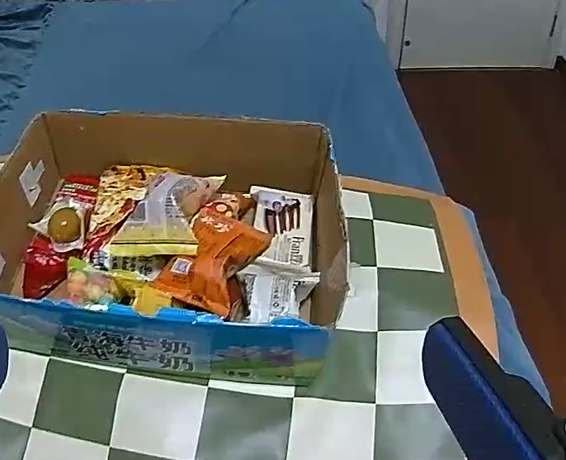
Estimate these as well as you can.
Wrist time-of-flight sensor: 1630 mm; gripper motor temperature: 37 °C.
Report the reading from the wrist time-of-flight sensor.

The wrist time-of-flight sensor reads 1630 mm.

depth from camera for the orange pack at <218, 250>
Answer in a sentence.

The orange pack at <218, 250> has a depth from the camera of 1.6 ft.

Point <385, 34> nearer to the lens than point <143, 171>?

no

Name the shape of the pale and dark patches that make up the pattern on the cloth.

Squares

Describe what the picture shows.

An open cardboard box full of colorful packaged snacks sits on a green and white checkered cloth, with blue fabric behind it and a dark reddish-brown floor to the right.

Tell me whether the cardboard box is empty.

No, it isn't empty.

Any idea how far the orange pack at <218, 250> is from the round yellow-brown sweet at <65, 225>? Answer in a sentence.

Measured in 3D, the distance from the orange pack at <218, 250> to the round yellow-brown sweet at <65, 225> is 0.6 ft.

